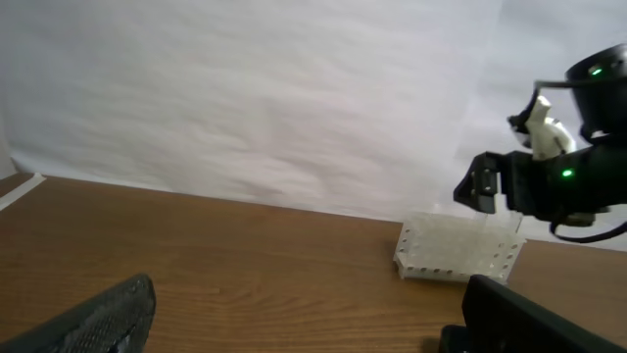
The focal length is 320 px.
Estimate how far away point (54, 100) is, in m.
0.595
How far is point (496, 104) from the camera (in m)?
0.584
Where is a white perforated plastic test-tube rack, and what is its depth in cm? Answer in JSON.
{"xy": [452, 248], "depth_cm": 49.5}
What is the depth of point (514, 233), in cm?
49.4
